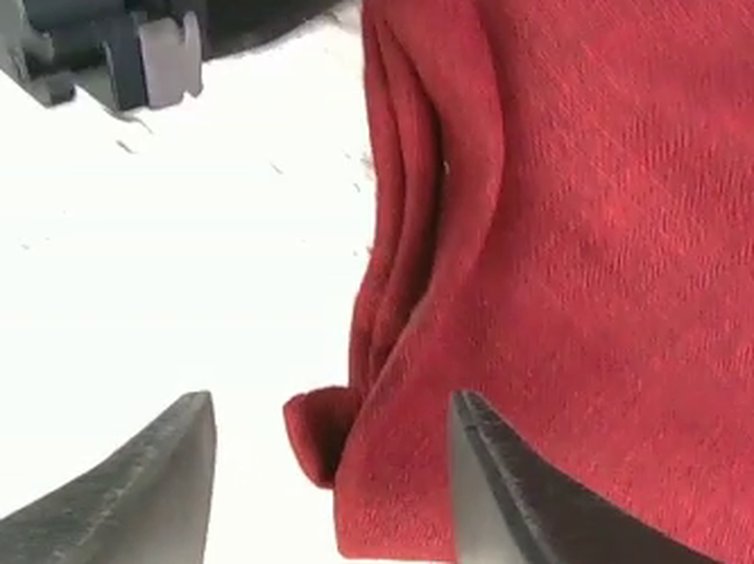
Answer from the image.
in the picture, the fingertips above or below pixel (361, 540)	Above.
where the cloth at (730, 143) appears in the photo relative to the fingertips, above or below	Above.
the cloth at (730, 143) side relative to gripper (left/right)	Right.
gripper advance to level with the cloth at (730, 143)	5.8 centimetres.
